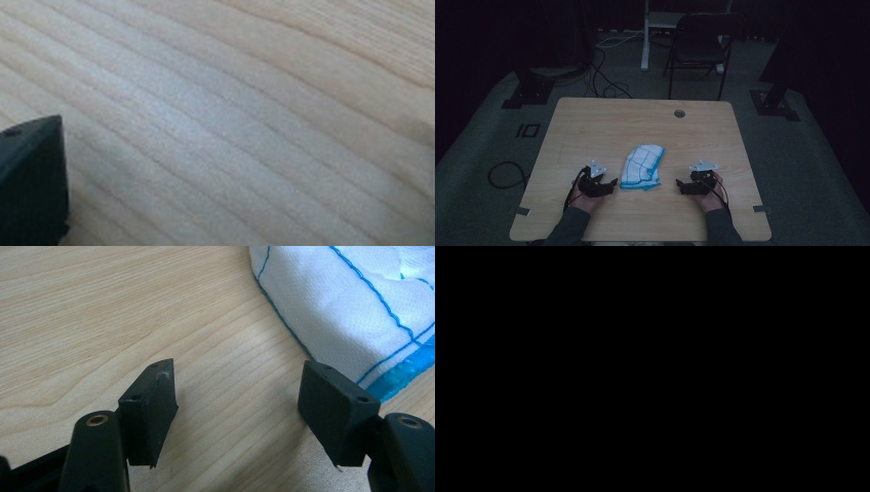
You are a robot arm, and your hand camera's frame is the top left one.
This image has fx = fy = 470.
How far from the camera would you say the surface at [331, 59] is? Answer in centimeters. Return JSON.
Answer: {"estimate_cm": 12.1}
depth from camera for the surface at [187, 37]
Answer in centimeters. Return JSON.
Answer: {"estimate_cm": 12.3}
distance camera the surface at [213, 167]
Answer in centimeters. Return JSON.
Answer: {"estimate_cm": 10.7}
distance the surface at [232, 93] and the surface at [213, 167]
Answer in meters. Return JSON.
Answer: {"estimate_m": 0.021}
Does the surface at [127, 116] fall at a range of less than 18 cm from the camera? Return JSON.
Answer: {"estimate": true}
